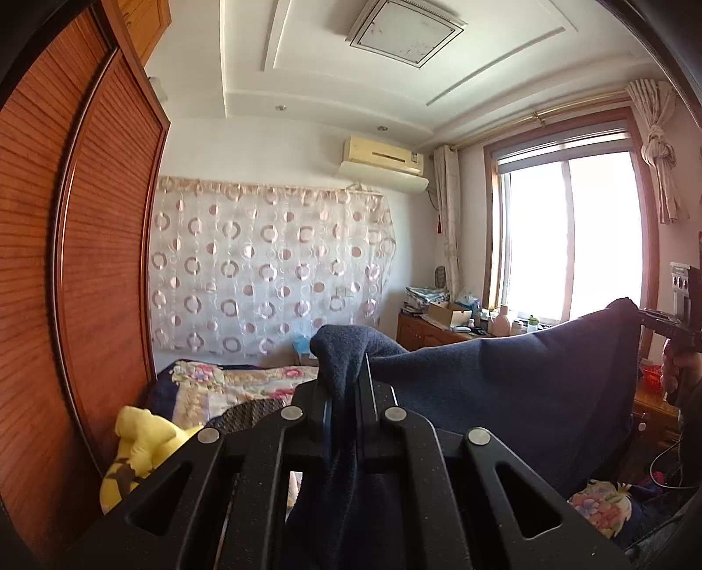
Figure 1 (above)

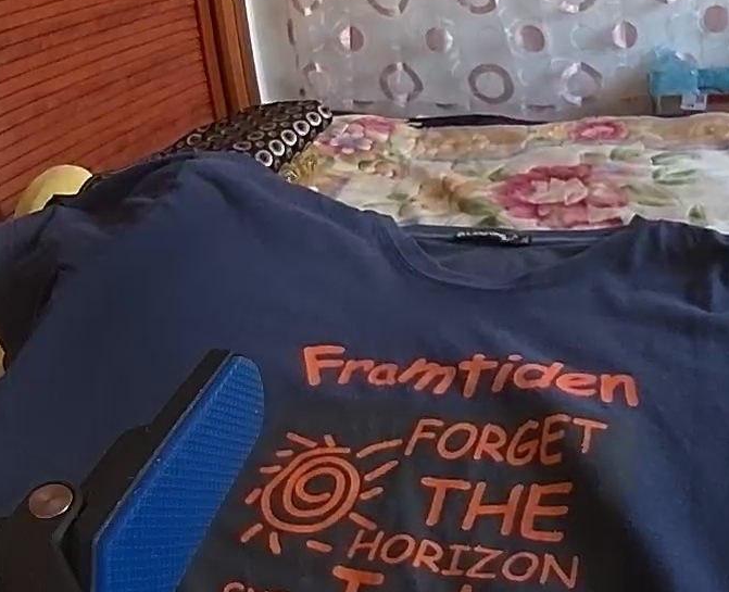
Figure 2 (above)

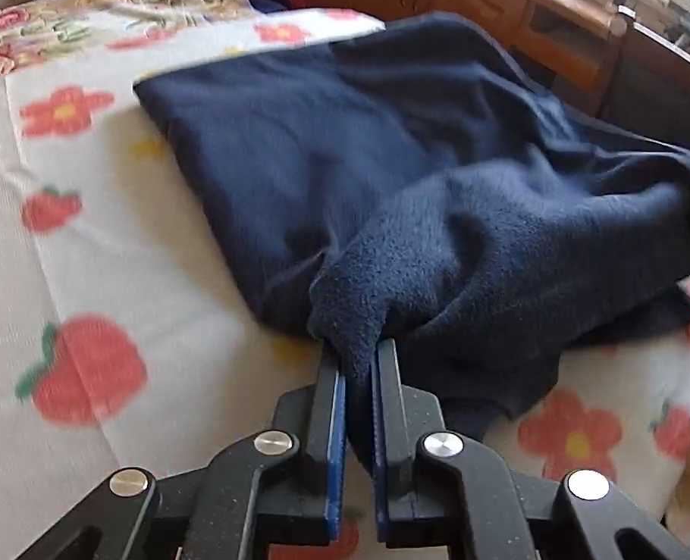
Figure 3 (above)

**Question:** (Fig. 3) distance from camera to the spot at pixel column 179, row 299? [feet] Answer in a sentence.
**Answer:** The estimated depth of the spot at pixel column 179, row 299 from the camera is 0.6 feet.

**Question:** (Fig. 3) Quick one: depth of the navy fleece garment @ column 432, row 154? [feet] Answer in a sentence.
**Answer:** The navy fleece garment @ column 432, row 154 lies at roughly 0.9 feet from the camera.

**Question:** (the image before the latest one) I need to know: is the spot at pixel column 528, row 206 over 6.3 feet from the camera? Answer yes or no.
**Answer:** No

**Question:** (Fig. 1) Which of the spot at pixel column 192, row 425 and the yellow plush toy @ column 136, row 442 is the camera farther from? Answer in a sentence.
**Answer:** Seen from the camera, of the spot at pixel column 192, row 425 and the yellow plush toy @ column 136, row 442 the further one is the spot at pixel column 192, row 425.

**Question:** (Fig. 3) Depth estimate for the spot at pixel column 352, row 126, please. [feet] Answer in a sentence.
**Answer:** The camera sees the spot at pixel column 352, row 126 at a depth of 0.9 feet.

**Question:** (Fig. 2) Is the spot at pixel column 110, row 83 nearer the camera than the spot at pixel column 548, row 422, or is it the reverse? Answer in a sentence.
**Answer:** In the depth comparison of the spot at pixel column 110, row 83 and the spot at pixel column 548, row 422, the closer one is the spot at pixel column 548, row 422.

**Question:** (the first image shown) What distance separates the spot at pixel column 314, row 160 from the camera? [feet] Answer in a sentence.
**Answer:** The distance from the camera to the spot at pixel column 314, row 160 comes out to 7.1 feet.

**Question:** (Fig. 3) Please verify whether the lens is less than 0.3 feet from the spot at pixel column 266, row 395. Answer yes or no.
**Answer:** No

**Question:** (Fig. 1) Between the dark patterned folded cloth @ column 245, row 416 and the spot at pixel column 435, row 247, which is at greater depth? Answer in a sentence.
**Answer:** Of the two, the dark patterned folded cloth @ column 245, row 416 and the spot at pixel column 435, row 247, the farther is the spot at pixel column 435, row 247.

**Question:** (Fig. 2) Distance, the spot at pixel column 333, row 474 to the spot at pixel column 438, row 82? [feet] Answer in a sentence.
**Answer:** In the real scene, the spot at pixel column 333, row 474 and the spot at pixel column 438, row 82 are separated by 6.9 feet, point to point.

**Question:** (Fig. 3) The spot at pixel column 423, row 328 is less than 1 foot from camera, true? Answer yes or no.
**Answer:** Yes

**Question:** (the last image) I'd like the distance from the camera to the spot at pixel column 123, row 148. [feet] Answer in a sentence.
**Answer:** The depth of the spot at pixel column 123, row 148 is 0.8 feet.

